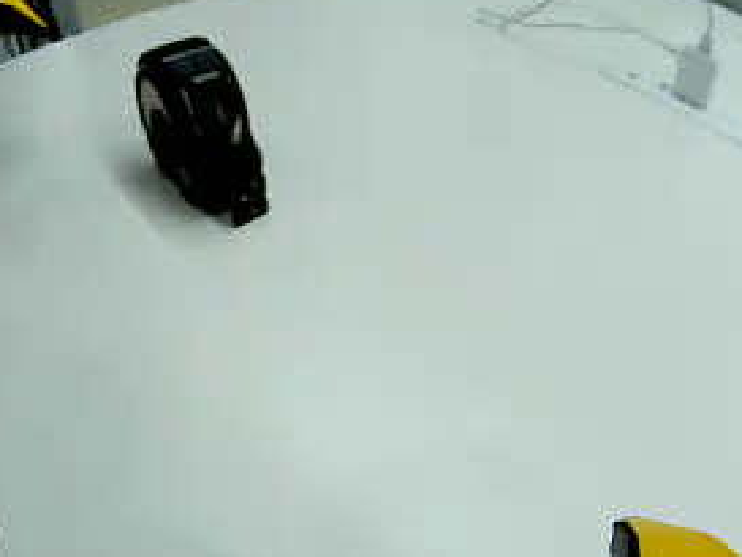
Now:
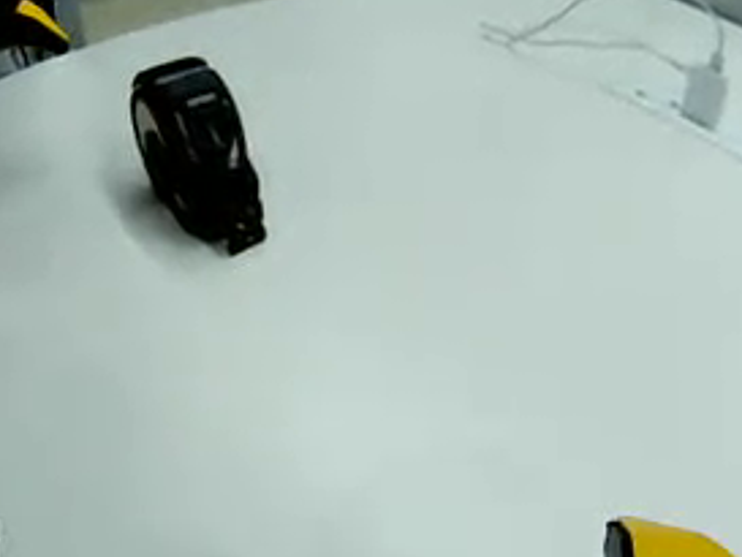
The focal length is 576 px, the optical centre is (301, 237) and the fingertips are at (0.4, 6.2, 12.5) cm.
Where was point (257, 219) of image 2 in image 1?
[260, 193]
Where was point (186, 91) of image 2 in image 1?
[191, 69]
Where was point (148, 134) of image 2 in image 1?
[153, 111]
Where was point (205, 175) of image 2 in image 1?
[209, 149]
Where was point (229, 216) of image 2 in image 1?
[233, 189]
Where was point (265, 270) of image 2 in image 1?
[267, 248]
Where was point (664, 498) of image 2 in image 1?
[667, 496]
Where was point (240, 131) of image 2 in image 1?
[243, 108]
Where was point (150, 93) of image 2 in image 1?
[155, 72]
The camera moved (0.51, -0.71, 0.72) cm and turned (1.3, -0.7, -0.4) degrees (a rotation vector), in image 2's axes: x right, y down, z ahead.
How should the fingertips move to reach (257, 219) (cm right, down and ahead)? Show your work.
Same point in image 1: (260, 193)
Lens distortion: small
Corrected for the turn = (260, 193) rotated by (-1.3, 0.7, 0.4) degrees = (267, 206)
Disparity in y = 206 - 219 = -13 px
Pixels from centre = 206 - 237 = -31 px
Depth = (focal length · move down - pixels from centre · move ahead) / disparity = (576 · (-0.71) - (-31) · 0.72) / (-13) = (-408.96 - (-22.32)) / (-13) = -386.64 / (-13) = 29.7 cm
Right of the camera = (x - centre x) · depth / focal length = (257 - 301) · 29.7 / 576 = -2.3 cm
Down from the camera = (y - centre y) · depth / focal length = (219 - 237) · 29.7 / 576 = -0.9 cm
From the fingertips = (right, down, depth) - fingertips = (-2.3, -0.9, 29.7) - (0.4, 6.2, 12.5) = (-2.7, -7.1, 17.2) cm
Would closing now pinch that exact spot? no
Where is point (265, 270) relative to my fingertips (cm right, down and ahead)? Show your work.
Same point in image 1: (267, 248)
Lens distortion: small
Corrected for the turn = (267, 248) rotated by (-1.3, 0.7, 0.4) degrees = (274, 261)
Disparity in x = 274 - 265 = 9 px, too small to triangulate
Depth by eye ≈ 28.6 cm
Right of the camera = (x - centre x) · depth / focal length = (265 - 301) · 28.6 / 576 = -1.8 cm
Down from the camera = (y - centre y) · depth / focal length = (270 - 237) · 28.6 / 576 = 1.6 cm
From the fingertips = (right, down, depth) - fingertips = (-1.8, 1.6, 28.6) - (0.4, 6.2, 12.5) = (-2.2, -4.6, 16.1) cm
Would closing now pinch that exact spot? no
